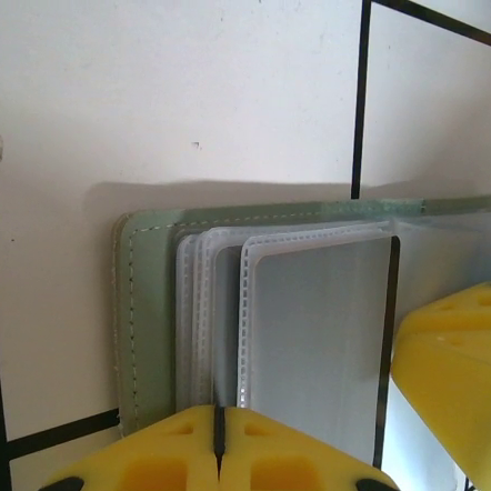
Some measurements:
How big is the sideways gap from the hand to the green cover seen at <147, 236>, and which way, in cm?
left 1.5
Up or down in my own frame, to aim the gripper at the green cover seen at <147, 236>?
up
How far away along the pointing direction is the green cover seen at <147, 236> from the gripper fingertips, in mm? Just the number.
13
